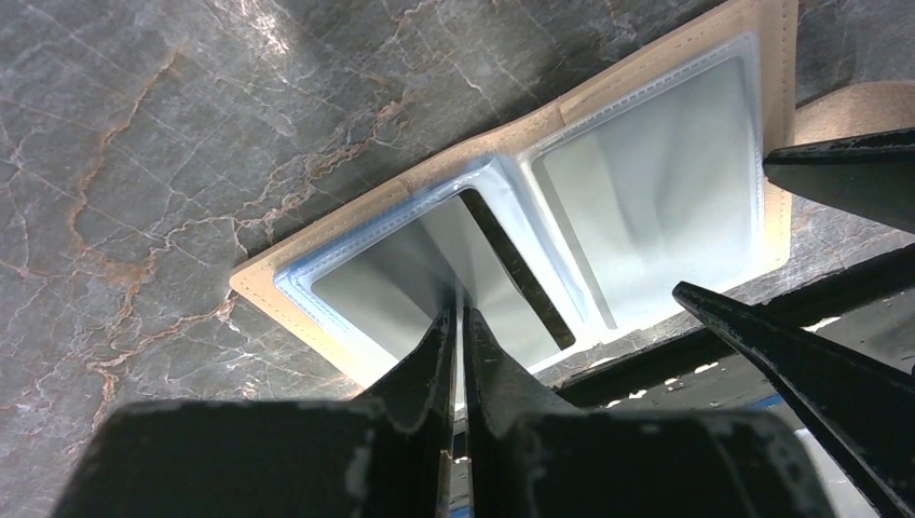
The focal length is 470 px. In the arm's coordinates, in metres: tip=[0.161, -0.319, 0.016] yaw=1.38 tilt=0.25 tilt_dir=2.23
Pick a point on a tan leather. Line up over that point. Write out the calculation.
Tan leather: at (704, 32)
Spot straight below the gripper: (453, 296)
Gap right in the picture ≈ 0.060 m
Gap up in the picture ≈ 0.081 m
Picture right, in the arm's axes = (cos(yaw), sin(yaw)) = (cos(1.38), sin(1.38)) = (0.190, 0.982)
Picture up, in the arm's axes = (-sin(yaw), cos(yaw)) = (-0.982, 0.190)
Move = gap right × picture right + gap up × picture up = 0.060 × (0.190, 0.982) + 0.081 × (-0.982, 0.190) = (-0.068, 0.074) m
Goal = tip + move = (0.161, -0.319) + (-0.068, 0.074) = (0.093, -0.245) m
Distance to move = √((-0.068)² + 0.074²) = 0.100 m
Lined up to begin with (within 0.02 m)? 0.100 ≥ 0.02, so no
